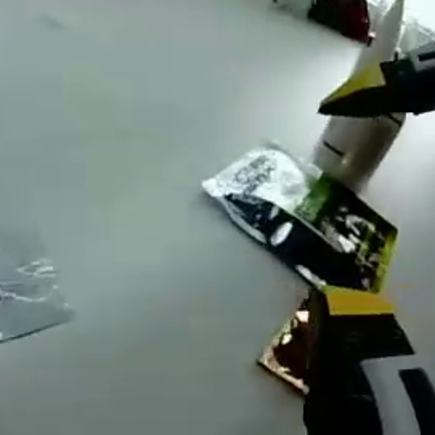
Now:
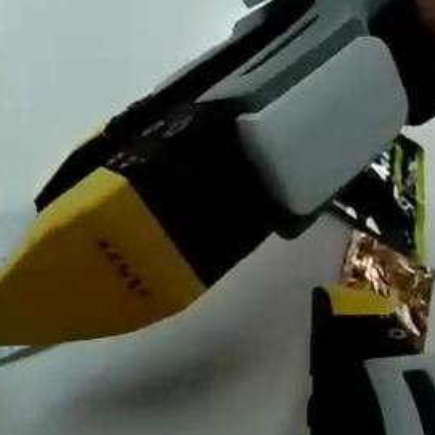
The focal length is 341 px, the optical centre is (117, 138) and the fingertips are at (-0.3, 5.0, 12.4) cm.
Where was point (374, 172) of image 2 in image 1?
[338, 243]
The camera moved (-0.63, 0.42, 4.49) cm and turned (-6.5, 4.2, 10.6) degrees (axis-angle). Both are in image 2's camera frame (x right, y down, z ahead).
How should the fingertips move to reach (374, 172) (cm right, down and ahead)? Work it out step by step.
Same point in image 1: (338, 243)
Lens distortion: too large to triangulate
Estimated depth ≈ 17.2 cm
Right of the camera ≈ 16.5 cm
Down from the camera ≈ 2.2 cm
From the fingertips = (right, down, depth) - fingertips = (16.5, 2.2, 17.2) - (-0.3, 5.0, 12.4) = (16.8, -2.8, 4.8) cm
If I closed now, would that point be between the fingertips? no
